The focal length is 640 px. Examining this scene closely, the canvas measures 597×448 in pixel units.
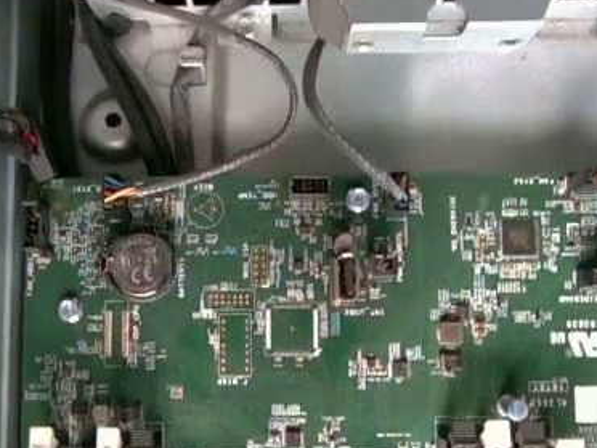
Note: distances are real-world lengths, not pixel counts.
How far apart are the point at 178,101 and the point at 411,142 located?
0.084m

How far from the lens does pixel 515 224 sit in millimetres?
213

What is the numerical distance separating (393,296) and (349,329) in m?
0.018

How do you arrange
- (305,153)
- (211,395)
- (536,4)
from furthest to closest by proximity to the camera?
1. (305,153)
2. (211,395)
3. (536,4)

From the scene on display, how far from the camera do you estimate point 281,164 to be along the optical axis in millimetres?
228

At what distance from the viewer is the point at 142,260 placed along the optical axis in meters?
0.200

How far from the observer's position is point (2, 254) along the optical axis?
0.638 ft

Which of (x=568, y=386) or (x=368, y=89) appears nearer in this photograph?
(x=568, y=386)

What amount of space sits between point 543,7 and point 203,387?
139mm

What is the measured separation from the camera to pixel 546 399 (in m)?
0.203

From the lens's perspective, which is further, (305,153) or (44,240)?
(305,153)

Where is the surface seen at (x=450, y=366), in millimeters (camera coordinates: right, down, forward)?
(48, 46, 202)

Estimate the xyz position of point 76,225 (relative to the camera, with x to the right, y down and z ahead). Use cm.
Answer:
(-7.4, 0.0, 20.7)

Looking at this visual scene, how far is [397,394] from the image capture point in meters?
0.201

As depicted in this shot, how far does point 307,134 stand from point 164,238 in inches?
2.52

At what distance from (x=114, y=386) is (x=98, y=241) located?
4.8 cm

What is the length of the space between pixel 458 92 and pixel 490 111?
0.043 feet

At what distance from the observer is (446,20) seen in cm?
13.7

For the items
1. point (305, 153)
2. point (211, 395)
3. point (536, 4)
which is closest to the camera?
point (536, 4)

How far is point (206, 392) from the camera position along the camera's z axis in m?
0.199

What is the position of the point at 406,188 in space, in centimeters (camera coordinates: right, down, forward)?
(3.3, -1.0, 20.2)

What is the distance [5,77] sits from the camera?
0.656 feet
